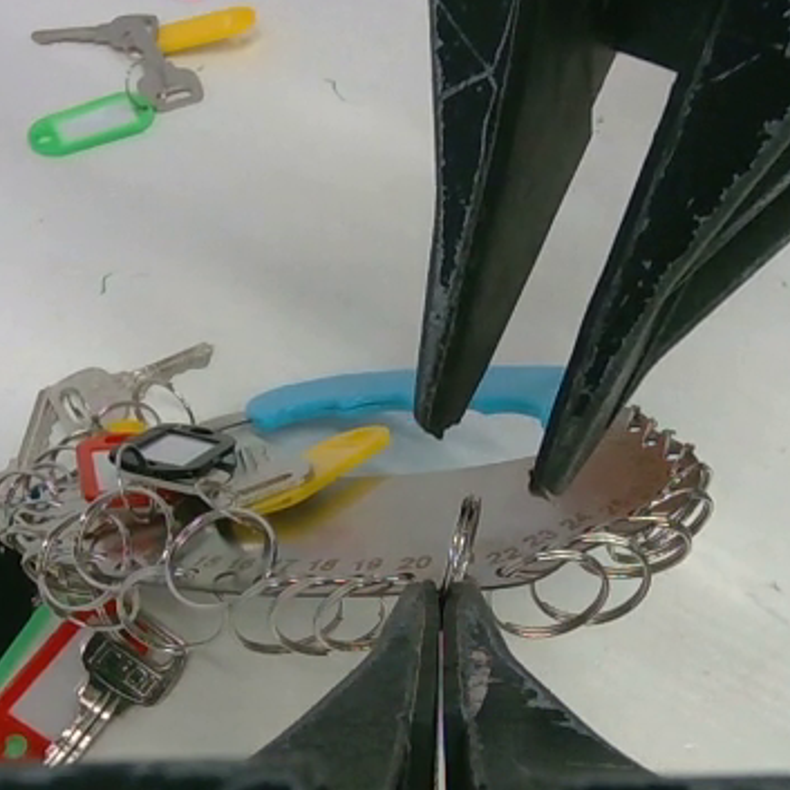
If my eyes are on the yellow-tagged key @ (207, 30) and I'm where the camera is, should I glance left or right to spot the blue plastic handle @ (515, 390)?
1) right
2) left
1
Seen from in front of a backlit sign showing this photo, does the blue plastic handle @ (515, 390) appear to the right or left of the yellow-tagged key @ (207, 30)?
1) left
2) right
2
